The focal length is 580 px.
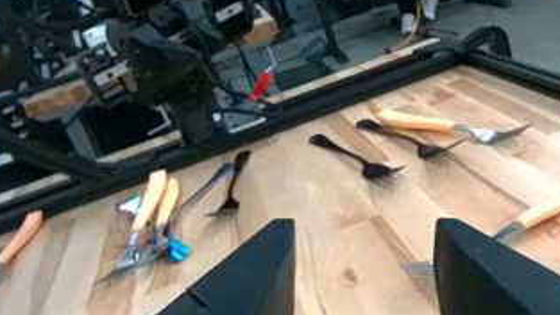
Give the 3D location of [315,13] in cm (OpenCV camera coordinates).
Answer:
(23.0, -90.6, 365.5)

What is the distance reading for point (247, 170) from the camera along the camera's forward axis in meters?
0.612

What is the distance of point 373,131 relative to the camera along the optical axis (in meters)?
0.593

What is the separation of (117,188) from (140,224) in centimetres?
17.1

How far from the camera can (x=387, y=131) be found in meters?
0.582

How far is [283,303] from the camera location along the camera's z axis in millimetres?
88

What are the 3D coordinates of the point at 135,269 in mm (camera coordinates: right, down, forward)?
(-122, 95, 507)

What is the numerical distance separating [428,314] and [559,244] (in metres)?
0.093

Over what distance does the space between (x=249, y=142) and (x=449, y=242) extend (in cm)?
61.3

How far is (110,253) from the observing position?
21.60 inches

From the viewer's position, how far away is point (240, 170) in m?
0.618

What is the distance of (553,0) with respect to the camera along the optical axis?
3.447 metres

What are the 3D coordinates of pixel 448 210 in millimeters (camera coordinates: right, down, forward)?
(123, 38, 418)

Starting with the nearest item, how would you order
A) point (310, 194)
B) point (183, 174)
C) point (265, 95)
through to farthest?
1. point (310, 194)
2. point (183, 174)
3. point (265, 95)

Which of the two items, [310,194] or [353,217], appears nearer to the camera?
[353,217]

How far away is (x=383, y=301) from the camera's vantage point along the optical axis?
1.170 ft

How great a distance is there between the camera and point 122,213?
0.624 meters

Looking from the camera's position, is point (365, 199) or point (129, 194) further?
point (129, 194)

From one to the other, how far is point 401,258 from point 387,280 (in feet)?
0.073

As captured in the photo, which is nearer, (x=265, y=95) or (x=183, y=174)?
(x=183, y=174)

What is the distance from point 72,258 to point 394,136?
0.328 m

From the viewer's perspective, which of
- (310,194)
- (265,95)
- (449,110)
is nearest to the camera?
(310,194)

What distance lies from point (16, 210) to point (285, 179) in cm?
37.0
